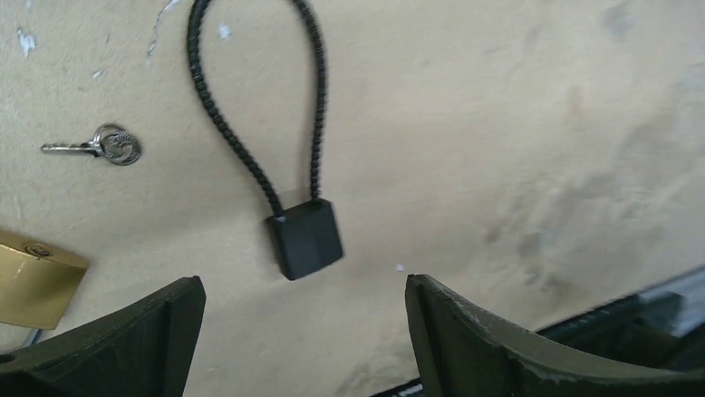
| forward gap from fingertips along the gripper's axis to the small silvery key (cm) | 4.7 |
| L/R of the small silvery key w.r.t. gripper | left |
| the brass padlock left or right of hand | left |
